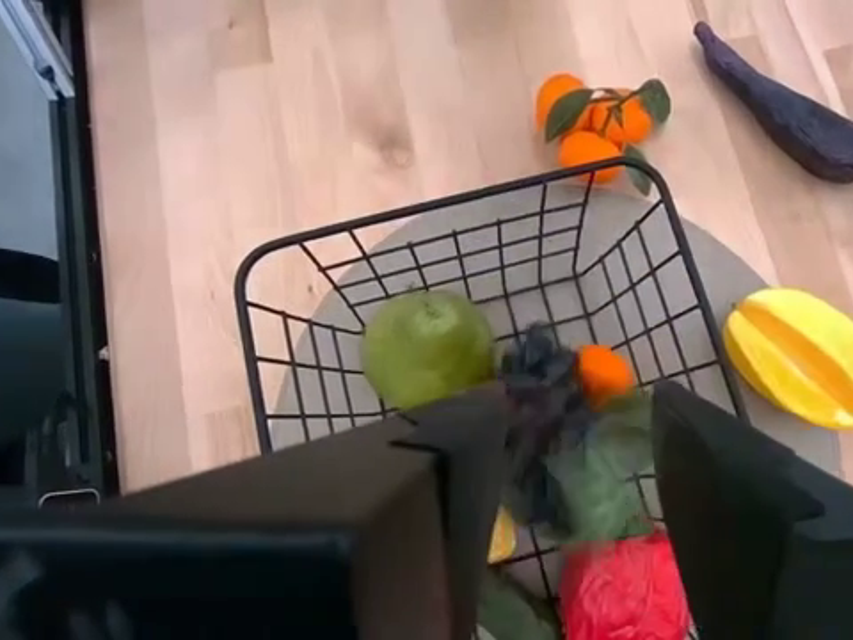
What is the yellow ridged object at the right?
A star fruit
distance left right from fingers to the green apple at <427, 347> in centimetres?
6 cm to the left
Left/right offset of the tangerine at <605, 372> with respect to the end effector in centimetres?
4 cm to the right
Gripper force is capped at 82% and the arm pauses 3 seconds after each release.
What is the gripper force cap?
82%
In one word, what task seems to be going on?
Sorting
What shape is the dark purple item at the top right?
It is long, slender and slightly curved.
